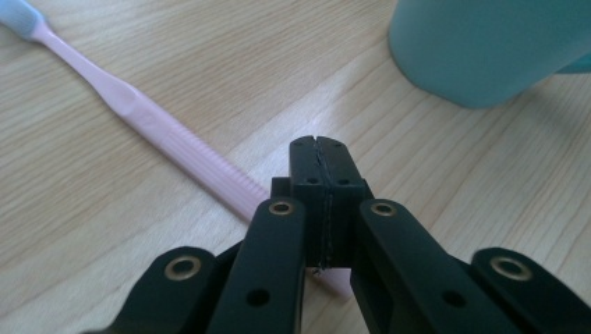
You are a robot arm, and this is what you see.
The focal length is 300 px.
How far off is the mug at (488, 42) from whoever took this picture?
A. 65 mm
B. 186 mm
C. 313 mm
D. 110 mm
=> D
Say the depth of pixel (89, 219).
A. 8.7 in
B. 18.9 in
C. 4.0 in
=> C
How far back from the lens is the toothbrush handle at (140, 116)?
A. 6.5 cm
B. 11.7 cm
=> B
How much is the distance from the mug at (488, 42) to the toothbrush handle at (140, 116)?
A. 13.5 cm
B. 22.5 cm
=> A
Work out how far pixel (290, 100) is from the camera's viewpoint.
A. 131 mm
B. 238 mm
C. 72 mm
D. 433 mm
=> A
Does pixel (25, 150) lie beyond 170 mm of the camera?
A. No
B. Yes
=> A
